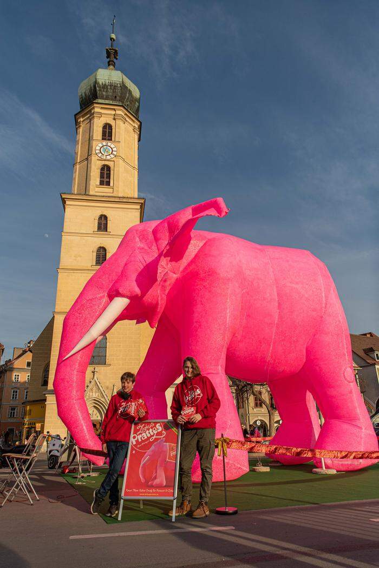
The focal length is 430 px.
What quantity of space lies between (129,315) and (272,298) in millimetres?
2264

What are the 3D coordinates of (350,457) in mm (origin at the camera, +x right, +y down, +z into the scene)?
(2349, 2538, 6332)

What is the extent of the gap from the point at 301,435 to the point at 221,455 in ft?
11.0

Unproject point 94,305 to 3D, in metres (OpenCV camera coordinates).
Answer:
(-1.38, 0.31, 6.30)

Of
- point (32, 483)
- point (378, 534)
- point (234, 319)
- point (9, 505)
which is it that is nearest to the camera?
point (378, 534)

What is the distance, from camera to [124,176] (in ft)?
91.6

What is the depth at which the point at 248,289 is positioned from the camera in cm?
677

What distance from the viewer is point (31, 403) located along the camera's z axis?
29.1m

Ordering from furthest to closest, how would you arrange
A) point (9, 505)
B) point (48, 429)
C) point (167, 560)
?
point (48, 429)
point (9, 505)
point (167, 560)

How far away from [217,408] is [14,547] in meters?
2.14

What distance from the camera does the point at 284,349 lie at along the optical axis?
7.08 metres

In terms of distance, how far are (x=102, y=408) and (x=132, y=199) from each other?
1258 cm

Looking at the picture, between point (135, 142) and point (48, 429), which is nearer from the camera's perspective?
point (48, 429)

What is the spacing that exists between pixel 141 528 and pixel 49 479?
5634mm

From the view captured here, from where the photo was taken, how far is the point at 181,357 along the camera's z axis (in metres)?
7.05

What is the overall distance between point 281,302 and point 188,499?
11.9ft

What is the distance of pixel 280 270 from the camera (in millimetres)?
7191

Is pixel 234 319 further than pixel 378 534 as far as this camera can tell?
Yes

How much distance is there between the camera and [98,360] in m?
24.3

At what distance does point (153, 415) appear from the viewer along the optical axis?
7.12 metres

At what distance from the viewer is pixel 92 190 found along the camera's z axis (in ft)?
89.0

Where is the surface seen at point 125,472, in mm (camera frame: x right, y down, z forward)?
(-647, 1919, 4418)

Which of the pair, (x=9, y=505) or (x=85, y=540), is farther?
(x=9, y=505)
